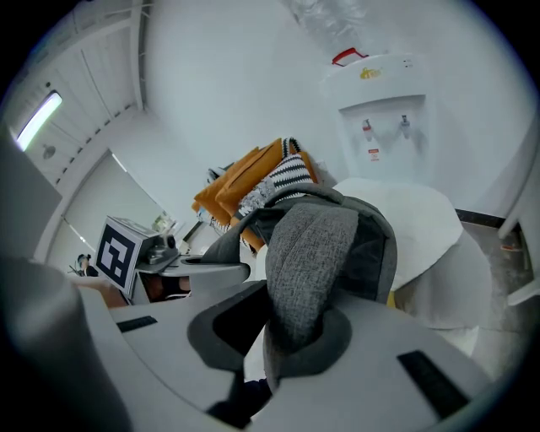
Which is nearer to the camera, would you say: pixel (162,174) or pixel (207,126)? Pixel (207,126)
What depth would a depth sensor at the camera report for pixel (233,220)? 56.2 centimeters
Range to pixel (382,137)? 27.0 centimeters
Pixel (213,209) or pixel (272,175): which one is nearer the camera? Pixel (272,175)
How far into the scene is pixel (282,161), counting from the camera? 72.0 centimeters
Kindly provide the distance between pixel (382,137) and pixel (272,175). 49.4 centimeters
